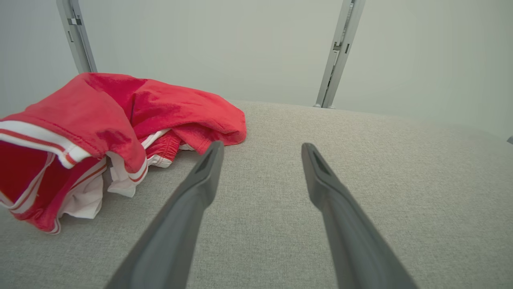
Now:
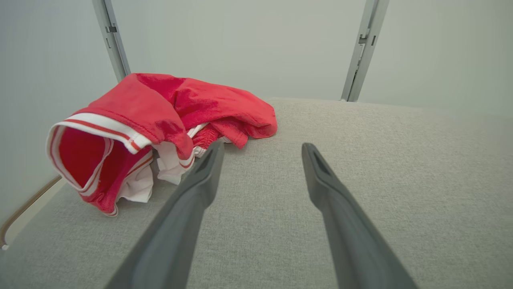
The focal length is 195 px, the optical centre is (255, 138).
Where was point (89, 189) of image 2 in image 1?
[23, 205]
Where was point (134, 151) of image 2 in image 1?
[69, 165]
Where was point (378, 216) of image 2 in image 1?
hidden
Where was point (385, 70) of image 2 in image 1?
[357, 77]
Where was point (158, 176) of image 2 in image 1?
[108, 189]
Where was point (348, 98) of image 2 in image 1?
[322, 105]
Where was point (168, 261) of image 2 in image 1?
on the gripper
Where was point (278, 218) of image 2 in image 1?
[240, 233]
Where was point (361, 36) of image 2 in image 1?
[336, 43]
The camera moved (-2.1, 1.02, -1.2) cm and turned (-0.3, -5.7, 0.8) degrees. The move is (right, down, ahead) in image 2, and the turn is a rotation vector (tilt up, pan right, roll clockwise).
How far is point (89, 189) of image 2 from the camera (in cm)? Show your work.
Match in image 1: (23, 205)
Lens distortion: too large to triangulate
Depth ≈ 19.4 cm
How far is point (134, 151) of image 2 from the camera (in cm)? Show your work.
Match in image 1: (69, 165)
Lens distortion: too large to triangulate
Depth ≈ 16.4 cm
